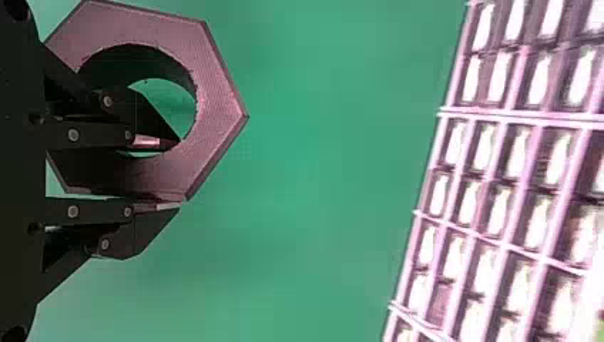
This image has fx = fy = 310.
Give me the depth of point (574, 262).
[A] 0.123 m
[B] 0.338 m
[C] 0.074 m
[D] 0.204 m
[B] 0.338 m
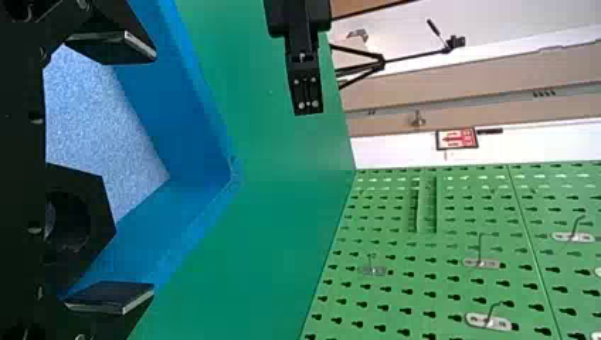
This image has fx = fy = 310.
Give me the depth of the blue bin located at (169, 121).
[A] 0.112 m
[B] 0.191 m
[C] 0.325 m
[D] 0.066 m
[C] 0.325 m
